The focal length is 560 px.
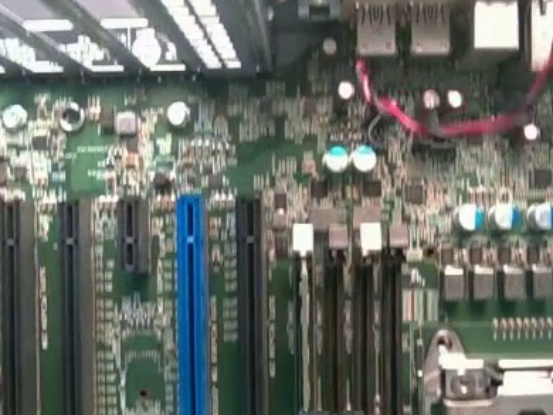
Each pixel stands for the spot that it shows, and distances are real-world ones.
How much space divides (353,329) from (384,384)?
2.3cm

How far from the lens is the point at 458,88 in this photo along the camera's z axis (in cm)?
19.8

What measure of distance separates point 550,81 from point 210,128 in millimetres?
124

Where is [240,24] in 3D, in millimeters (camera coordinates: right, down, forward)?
(-9, -48, 147)

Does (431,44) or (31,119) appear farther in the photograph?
(31,119)

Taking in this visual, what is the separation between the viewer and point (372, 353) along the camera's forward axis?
197mm

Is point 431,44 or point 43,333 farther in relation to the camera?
point 43,333

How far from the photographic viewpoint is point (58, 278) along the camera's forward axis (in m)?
0.20

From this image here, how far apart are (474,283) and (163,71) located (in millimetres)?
132

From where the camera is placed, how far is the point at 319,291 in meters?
0.20

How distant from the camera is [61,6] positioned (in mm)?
136

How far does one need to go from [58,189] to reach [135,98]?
0.04 m

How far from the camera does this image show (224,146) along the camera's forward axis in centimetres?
20.3

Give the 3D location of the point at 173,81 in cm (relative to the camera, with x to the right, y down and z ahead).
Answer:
(-3.7, -4.5, 20.4)

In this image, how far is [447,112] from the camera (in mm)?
194

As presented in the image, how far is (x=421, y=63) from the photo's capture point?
19.8cm

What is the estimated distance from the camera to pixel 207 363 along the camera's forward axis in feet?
0.65

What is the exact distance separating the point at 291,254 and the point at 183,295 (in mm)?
40

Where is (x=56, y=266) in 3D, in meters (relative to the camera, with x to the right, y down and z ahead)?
(-0.079, 0.022, 0.205)
